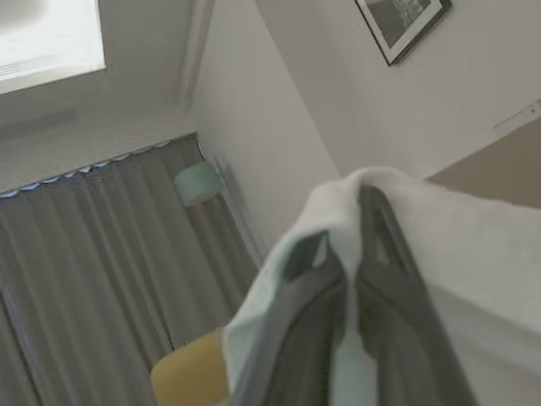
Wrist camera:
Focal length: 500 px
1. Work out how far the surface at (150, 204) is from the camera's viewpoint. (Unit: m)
3.907 m
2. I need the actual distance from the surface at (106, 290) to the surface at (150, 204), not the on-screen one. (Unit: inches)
26.7 in
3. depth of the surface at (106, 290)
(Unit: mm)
3684 mm
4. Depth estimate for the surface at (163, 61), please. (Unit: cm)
319.9 cm
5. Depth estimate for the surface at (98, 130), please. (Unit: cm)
379.3 cm
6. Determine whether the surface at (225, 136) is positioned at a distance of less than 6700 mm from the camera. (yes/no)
yes
